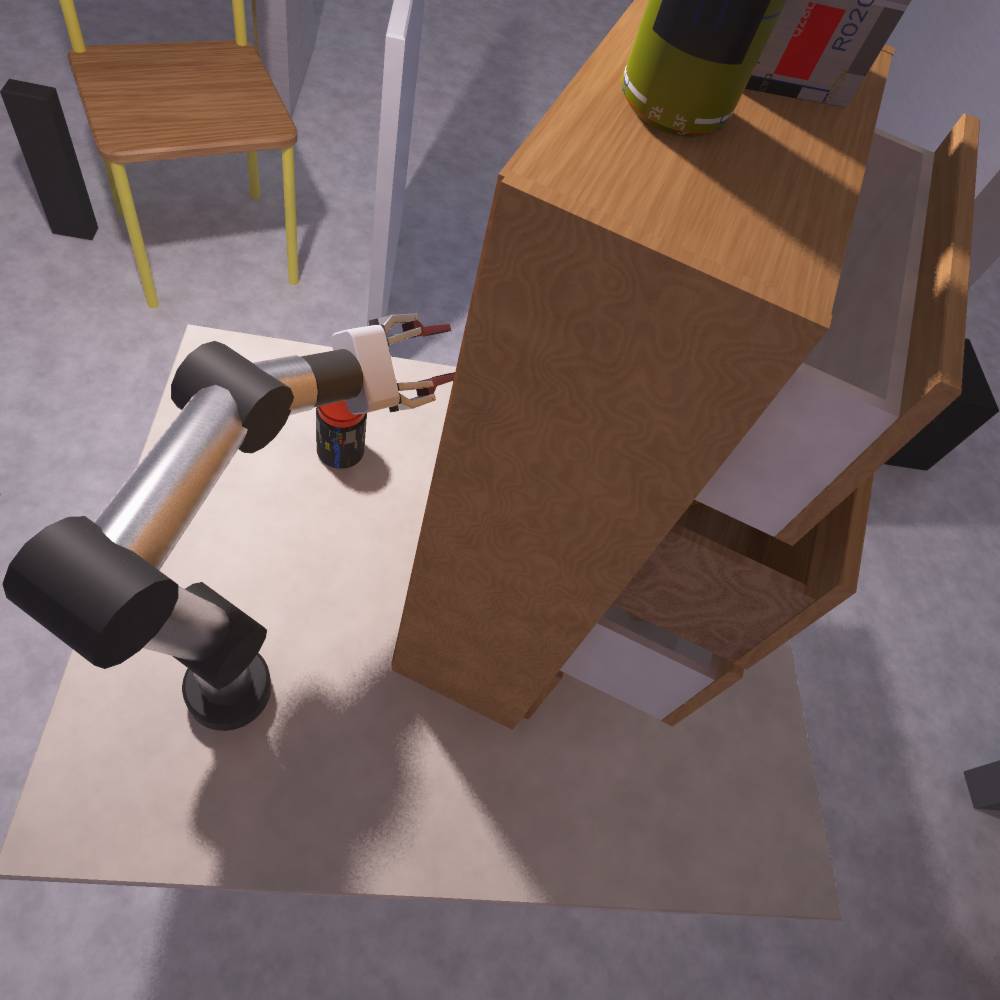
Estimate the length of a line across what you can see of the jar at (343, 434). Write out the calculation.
Actual size ≈ 6.4 cm
Endpoints: (316, 434), (365, 434)
Apparent size = 365 − 316 = 49 px
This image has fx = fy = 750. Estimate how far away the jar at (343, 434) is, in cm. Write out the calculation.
Distance from the camera = focal length × actual size ÷ apparent size = 750 × 6.4 ÷ 49 = 98.0 cm
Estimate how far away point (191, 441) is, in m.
0.579
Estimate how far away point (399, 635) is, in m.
0.813
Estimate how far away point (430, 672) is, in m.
0.861
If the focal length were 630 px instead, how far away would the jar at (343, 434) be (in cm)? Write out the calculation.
Distance from the camera = focal length × actual size ÷ apparent size = 630 × 6.4 ÷ 49 = 82.3 cm
